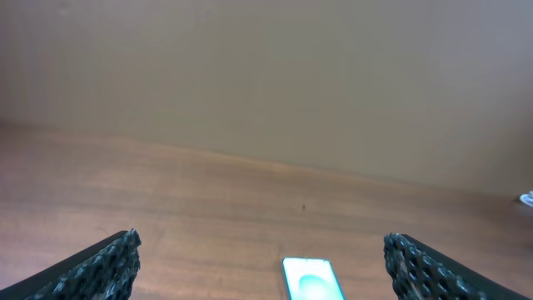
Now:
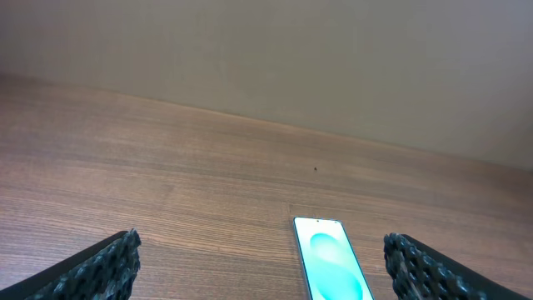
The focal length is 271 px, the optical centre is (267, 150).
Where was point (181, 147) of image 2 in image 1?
[172, 190]
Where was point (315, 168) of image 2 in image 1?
[303, 207]
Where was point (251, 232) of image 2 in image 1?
[241, 276]
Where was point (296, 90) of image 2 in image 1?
[284, 130]
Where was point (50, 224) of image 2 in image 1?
hidden
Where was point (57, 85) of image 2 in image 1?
[53, 130]
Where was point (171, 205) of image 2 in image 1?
[161, 251]
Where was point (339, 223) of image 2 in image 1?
[327, 263]
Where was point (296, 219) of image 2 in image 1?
[285, 260]
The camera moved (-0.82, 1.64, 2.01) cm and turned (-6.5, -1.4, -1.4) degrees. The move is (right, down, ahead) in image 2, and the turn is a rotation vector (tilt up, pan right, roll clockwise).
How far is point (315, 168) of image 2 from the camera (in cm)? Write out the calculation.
Match in image 1: (303, 207)
Lens distortion: small
Without the rotation = (303, 207) rotated by (6.5, 1.4, 1.4) degrees = (308, 177)
Parallax in y = 177 − 168 = 9 px, too small to triangulate
Estimated depth ≈ 48.8 cm
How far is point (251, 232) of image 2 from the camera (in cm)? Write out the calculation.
Match in image 1: (241, 276)
Lens distortion: small
Without the rotation = (241, 276) rotated by (6.5, 1.4, 1.4) degrees = (246, 240)
Parallax in y = 240 − 232 = 8 px, too small to triangulate
Estimated depth ≈ 32.6 cm
